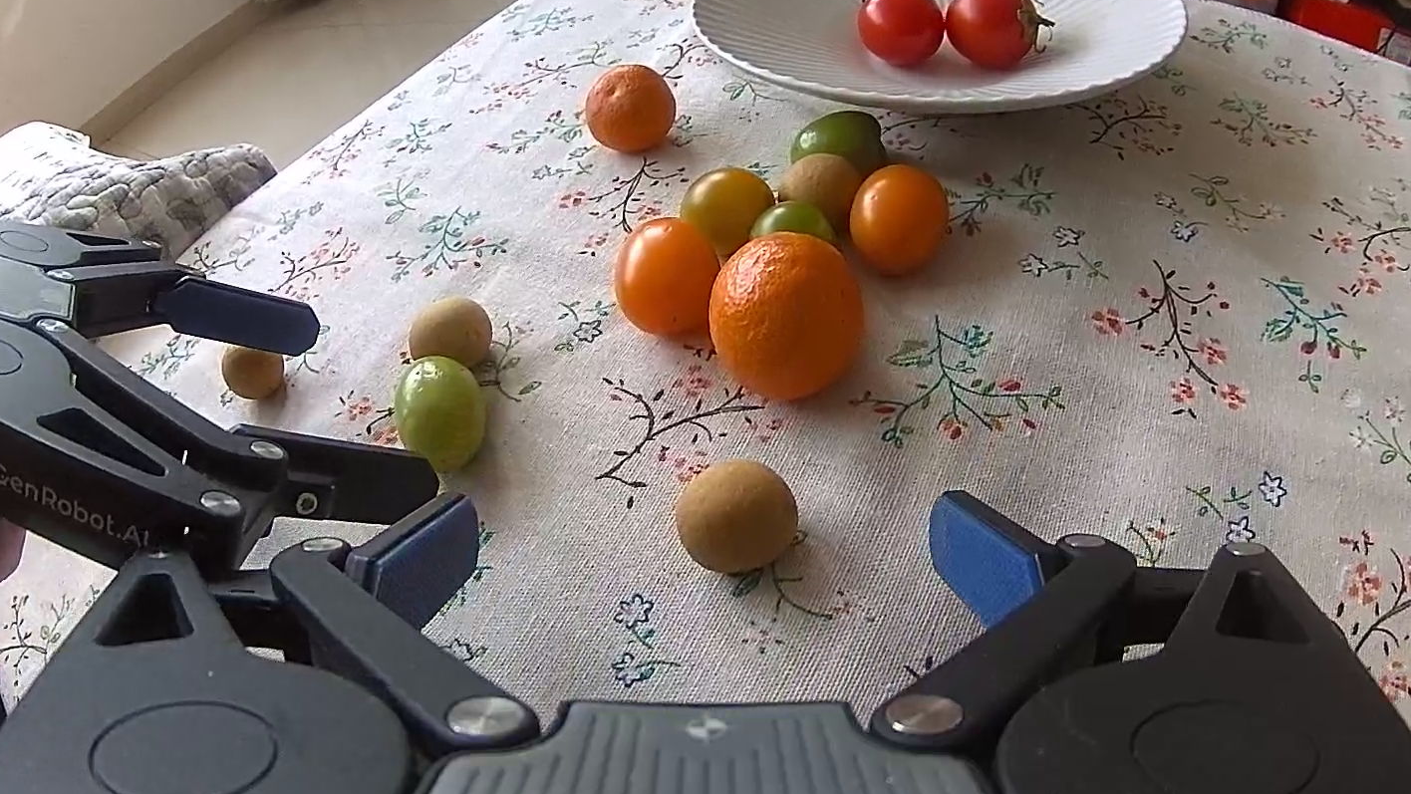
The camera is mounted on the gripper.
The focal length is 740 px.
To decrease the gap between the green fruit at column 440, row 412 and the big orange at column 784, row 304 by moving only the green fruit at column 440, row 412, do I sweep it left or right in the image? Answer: Right.
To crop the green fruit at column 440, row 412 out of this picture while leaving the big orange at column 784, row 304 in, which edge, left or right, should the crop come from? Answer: Left.
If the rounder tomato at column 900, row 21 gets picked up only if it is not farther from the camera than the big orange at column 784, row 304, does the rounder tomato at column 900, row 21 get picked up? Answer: No.
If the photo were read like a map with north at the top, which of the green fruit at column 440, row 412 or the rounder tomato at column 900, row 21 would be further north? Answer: The rounder tomato.
